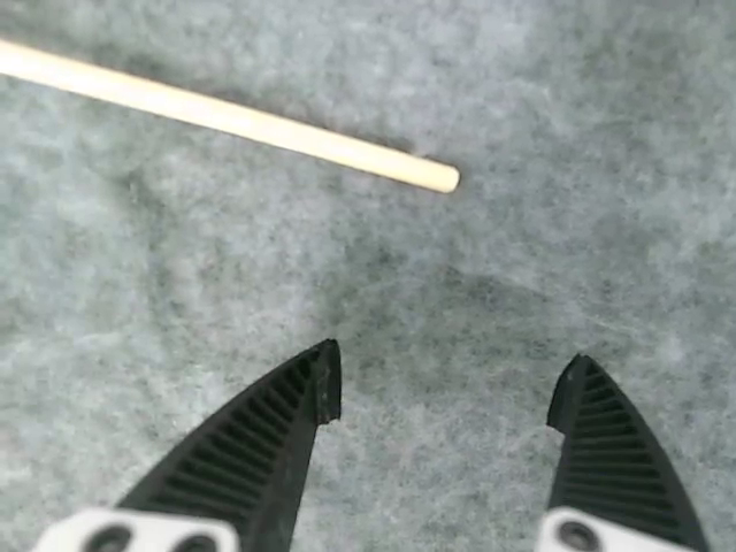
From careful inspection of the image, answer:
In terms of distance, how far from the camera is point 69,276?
0.120 meters

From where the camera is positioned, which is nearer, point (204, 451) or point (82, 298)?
point (204, 451)

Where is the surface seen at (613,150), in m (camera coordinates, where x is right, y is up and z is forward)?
(0.053, 0.029, 0.118)

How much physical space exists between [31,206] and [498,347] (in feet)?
0.370

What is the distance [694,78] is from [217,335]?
0.406 feet

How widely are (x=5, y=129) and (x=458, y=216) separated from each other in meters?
0.103

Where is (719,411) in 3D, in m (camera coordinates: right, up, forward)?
(0.086, -0.034, 0.132)

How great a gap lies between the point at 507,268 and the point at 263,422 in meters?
0.065

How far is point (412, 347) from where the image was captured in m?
0.126

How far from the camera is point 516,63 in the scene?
4.51 inches

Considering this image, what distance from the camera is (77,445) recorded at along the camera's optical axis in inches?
5.06

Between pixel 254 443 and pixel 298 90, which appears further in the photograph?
pixel 298 90

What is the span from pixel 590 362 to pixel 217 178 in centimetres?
9.4

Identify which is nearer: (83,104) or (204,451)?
(204,451)

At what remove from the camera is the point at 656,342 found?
12.7 centimetres

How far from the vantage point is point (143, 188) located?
0.117 m

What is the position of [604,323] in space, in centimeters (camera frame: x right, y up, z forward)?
(5.5, -1.1, 12.6)

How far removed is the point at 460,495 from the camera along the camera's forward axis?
5.27 inches

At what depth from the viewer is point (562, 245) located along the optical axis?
0.401ft

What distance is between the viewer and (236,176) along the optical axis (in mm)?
117

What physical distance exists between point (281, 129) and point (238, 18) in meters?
0.025
